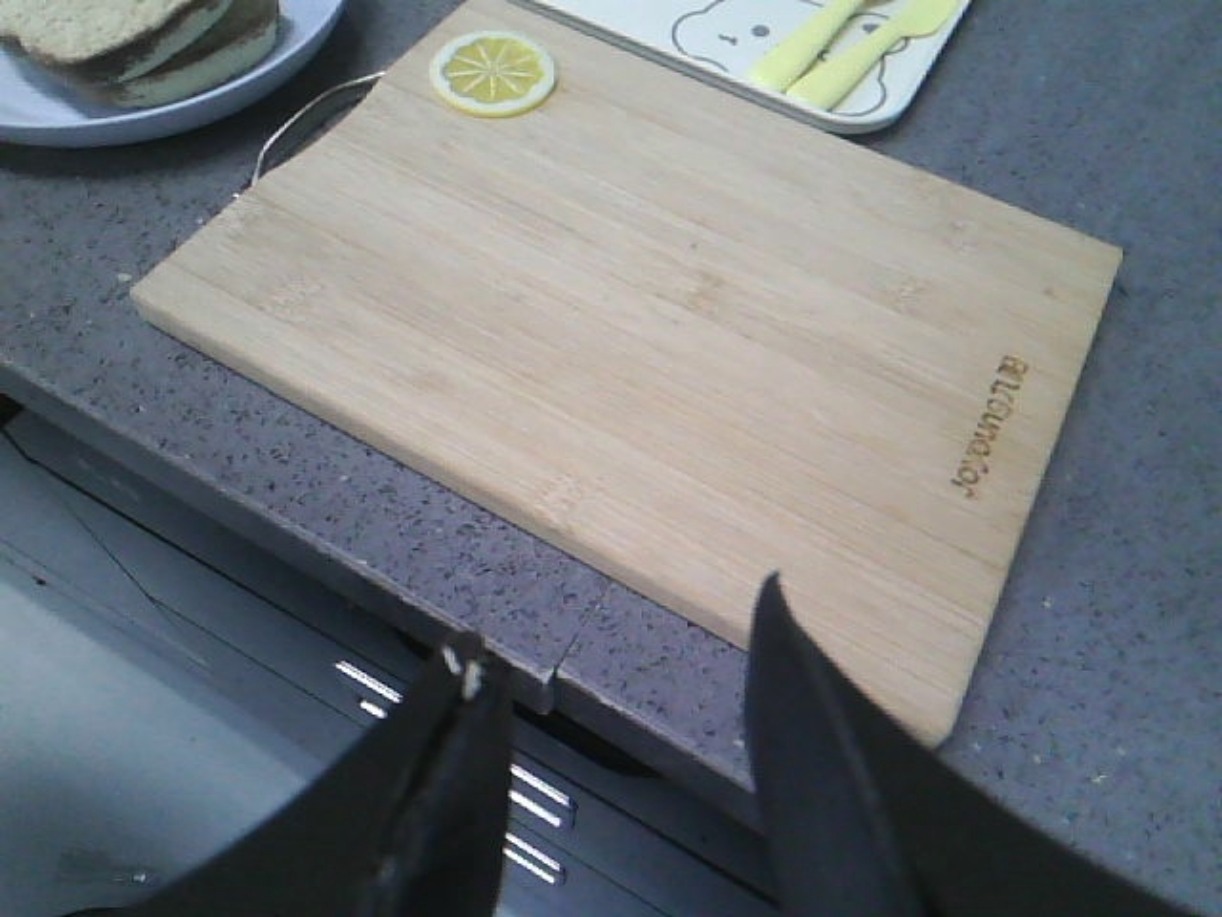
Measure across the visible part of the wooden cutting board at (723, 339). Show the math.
Real size ≈ 32.3 cm
Opposite edges: (329, 131), (1031, 502)
Size in pixels = sqrt((1031 - 329)^2 + (502 - 131)^2) = 794 px
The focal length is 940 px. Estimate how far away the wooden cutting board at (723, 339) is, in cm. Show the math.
Depth = focal length * real size / size in pixels = 940 * 32.3 / 794 = 38.2 cm
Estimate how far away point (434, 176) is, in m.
0.404
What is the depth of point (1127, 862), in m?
0.285
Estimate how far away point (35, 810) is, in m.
0.962
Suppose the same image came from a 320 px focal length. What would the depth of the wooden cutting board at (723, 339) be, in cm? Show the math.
Depth = focal length * real size / size in pixels = 320 * 32.3 / 794 = 13.0 cm
